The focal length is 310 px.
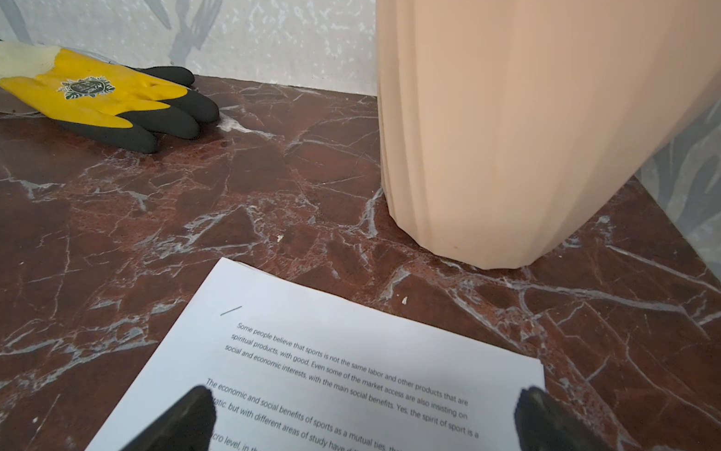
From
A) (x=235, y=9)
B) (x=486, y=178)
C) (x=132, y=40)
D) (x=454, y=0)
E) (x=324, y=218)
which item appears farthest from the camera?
(x=132, y=40)

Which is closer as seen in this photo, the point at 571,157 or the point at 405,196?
the point at 571,157

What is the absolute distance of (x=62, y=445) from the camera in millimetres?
148

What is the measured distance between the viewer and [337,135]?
336mm

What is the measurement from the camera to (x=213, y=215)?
0.249 m

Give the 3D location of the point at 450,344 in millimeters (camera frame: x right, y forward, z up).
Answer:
(55, 190, -68)

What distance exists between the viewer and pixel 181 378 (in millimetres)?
169

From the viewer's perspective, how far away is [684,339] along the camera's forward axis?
0.673ft

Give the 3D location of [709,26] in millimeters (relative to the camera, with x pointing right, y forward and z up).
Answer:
(113, 99, 60)

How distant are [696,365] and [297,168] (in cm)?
31.8

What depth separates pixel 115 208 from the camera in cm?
24.7

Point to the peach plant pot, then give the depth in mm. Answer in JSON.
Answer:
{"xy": [529, 110], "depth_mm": 131}

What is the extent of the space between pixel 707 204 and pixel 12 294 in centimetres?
59.5

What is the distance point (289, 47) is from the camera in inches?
15.81

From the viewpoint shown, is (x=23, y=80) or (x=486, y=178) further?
(x=23, y=80)

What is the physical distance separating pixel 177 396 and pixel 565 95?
224mm

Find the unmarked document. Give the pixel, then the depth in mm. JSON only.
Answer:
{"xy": [352, 326], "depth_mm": 194}

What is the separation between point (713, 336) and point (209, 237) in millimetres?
358

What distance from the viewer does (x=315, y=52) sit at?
1.320ft
